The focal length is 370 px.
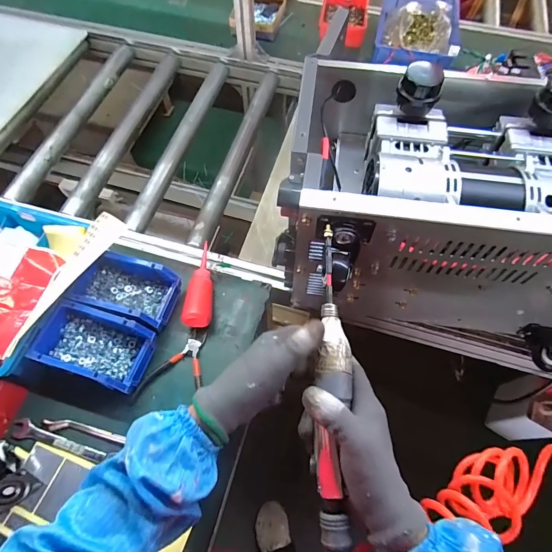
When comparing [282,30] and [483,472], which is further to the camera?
[282,30]

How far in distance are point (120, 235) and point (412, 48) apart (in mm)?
930

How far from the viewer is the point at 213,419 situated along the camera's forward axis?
1.168ft

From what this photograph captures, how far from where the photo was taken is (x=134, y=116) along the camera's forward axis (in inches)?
38.34

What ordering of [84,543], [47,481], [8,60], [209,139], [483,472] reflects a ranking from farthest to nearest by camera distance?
[209,139], [8,60], [47,481], [483,472], [84,543]

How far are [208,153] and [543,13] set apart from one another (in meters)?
1.435

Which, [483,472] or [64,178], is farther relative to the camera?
[64,178]

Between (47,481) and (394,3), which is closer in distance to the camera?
(47,481)

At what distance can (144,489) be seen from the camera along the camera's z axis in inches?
12.40

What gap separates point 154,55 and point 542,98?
1.095 meters

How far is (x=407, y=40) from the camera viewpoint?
104.7 centimetres

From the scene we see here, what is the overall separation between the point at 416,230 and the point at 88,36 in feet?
4.027

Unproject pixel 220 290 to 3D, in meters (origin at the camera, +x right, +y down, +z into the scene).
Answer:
(-0.103, 0.027, 0.706)

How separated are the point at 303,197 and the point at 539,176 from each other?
31.8cm

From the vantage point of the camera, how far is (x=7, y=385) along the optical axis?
1.917 feet

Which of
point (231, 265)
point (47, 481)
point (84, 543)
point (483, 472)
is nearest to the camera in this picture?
point (84, 543)

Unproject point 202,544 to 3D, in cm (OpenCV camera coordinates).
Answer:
(-17.0, 62.0, 88.9)

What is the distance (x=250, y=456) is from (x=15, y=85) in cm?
132.0

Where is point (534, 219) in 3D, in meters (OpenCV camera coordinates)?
(0.300, -0.065, 0.427)

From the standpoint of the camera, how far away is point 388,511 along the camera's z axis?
31.4cm

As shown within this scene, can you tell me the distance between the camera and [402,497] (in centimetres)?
32.2

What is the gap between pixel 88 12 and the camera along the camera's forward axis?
1286 mm

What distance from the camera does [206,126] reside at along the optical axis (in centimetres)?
183.0
